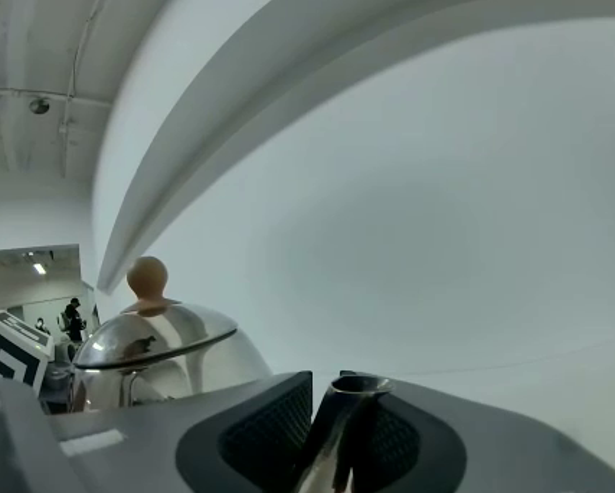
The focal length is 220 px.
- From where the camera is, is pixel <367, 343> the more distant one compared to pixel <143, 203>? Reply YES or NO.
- NO
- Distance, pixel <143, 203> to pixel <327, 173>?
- roughly 90.8 cm
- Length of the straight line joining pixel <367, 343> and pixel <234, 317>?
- roughly 40.4 cm
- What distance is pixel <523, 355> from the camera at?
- roughly 21.2 cm
